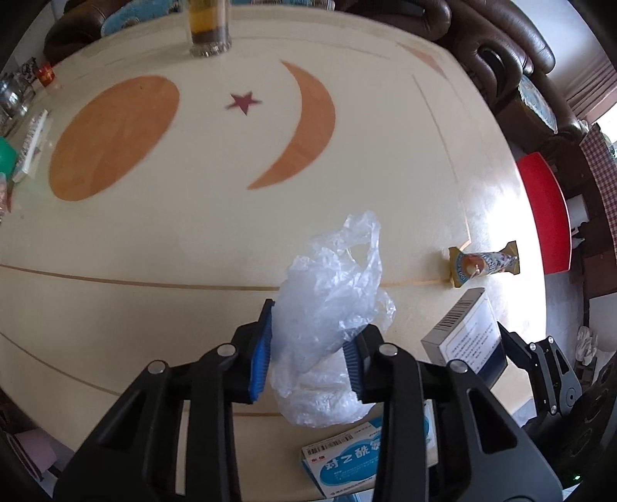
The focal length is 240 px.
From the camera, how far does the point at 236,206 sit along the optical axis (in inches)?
7.16

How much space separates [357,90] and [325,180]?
149 millimetres

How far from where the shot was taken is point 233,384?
0.07 meters

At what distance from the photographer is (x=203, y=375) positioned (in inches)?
2.48

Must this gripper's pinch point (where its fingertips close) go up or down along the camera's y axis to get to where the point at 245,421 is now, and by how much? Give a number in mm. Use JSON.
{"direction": "down", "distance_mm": 99}

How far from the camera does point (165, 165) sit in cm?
17.9

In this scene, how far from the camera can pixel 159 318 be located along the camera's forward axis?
0.493ft

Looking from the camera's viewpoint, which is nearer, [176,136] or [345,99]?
[176,136]

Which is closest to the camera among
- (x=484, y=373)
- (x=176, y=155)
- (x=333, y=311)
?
(x=333, y=311)

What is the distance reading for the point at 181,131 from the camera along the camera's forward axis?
18.9cm

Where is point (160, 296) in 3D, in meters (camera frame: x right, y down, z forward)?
(-0.114, 0.037, 0.155)

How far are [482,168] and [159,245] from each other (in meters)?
0.40

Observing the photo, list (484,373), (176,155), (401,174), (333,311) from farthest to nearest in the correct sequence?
(401,174), (176,155), (484,373), (333,311)

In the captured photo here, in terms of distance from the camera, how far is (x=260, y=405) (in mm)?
149

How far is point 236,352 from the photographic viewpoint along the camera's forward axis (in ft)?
0.25

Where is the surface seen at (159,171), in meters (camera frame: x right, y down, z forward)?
(-0.135, -0.070, 0.176)

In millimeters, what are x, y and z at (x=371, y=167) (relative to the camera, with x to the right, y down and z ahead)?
(61, -78, 214)

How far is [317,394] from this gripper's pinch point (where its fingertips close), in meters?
0.05

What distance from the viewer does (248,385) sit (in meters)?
0.07

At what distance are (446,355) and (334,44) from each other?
415mm

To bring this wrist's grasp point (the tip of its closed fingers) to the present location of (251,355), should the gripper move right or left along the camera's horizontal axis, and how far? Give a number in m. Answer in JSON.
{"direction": "left", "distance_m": 0.020}

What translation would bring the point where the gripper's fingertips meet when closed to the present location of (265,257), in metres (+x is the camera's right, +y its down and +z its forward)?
(-0.033, -0.028, 0.046)

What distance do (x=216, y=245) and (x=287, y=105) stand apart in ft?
0.53

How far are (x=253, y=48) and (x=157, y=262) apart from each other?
0.30m

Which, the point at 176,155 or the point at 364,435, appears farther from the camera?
the point at 176,155

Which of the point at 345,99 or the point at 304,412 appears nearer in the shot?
the point at 304,412

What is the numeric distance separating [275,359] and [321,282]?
43 millimetres
